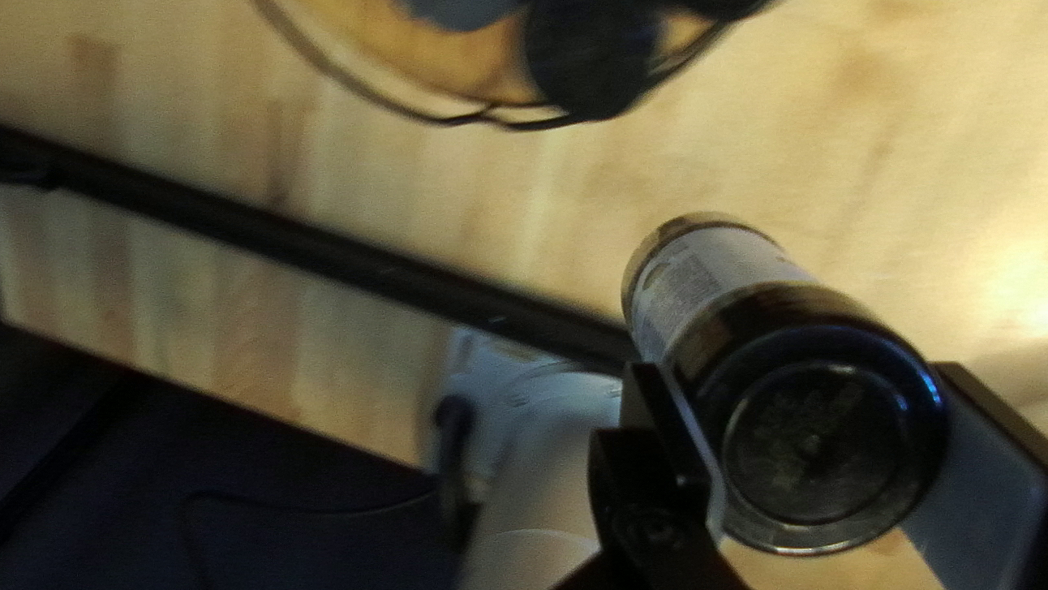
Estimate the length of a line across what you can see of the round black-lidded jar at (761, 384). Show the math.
Real size ≈ 3.5 cm
Endpoints: (694, 416), (886, 327)
Apparent size = √((886 − 694)² + (416 − 327)²) = 212 px
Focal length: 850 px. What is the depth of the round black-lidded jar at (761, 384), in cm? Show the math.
Distance = focal length × real size / apparent size = 850 × 3.5 / 212 = 14.0 cm
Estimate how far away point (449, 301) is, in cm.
45.4
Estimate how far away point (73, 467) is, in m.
0.90
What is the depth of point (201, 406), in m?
1.00
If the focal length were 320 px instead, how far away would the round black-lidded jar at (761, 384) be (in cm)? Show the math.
Distance = focal length × real size / apparent size = 320 × 3.5 / 212 = 5.3 cm
